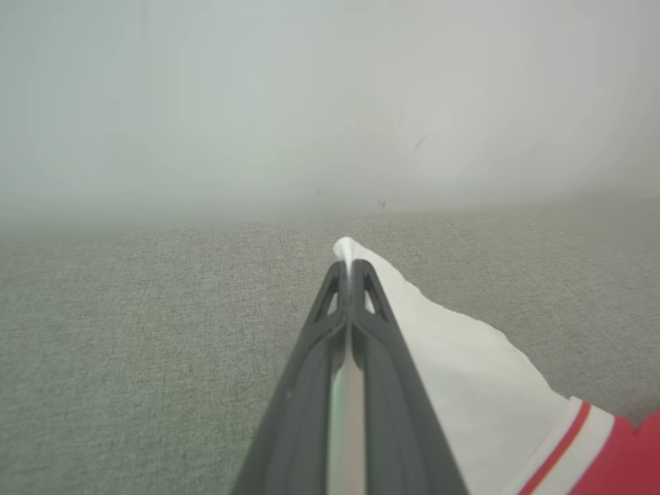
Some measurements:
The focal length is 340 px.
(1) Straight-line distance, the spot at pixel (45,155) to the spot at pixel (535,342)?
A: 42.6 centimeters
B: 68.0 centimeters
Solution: A
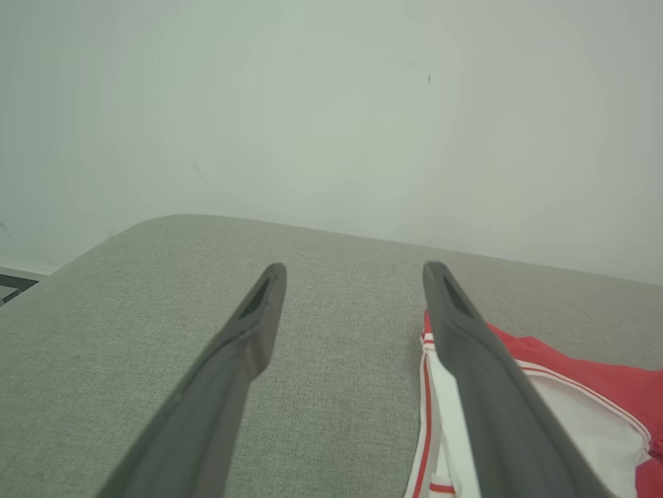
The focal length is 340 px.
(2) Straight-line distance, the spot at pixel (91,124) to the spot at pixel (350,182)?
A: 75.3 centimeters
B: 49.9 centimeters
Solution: B
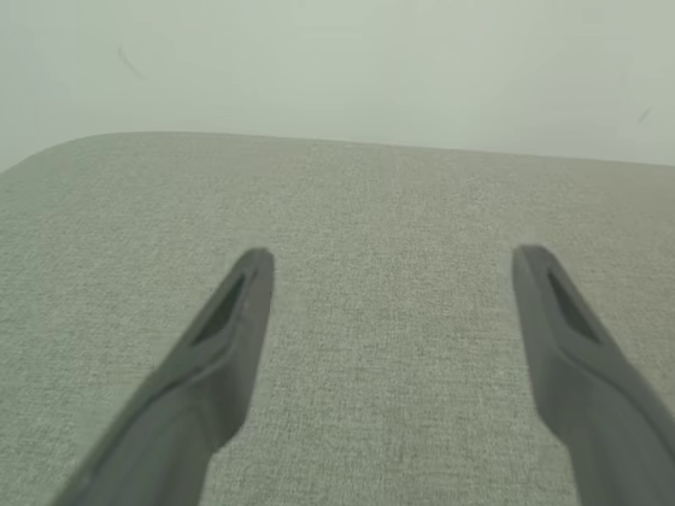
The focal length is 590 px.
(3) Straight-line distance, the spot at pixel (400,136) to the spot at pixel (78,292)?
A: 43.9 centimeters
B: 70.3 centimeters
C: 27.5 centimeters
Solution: A
